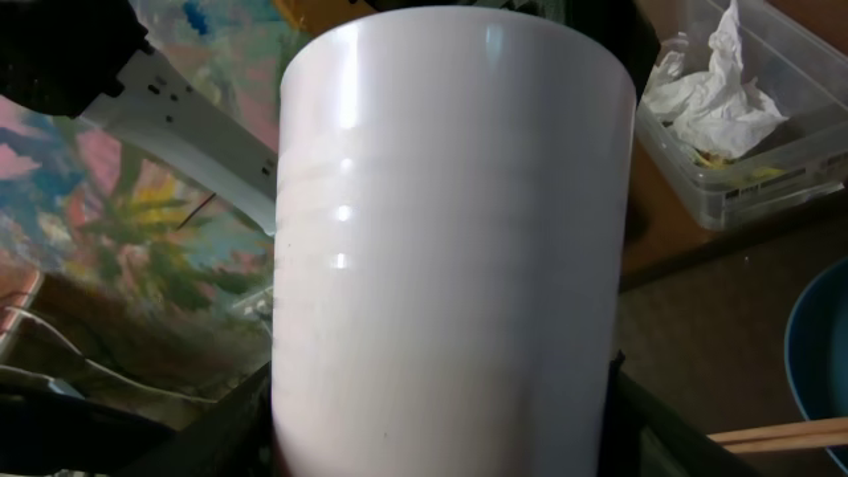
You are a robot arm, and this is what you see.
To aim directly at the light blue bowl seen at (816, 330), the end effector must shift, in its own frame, down.
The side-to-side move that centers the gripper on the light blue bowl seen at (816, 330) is 10.9 in to the right.
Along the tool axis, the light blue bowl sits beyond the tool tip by 6.9 in.
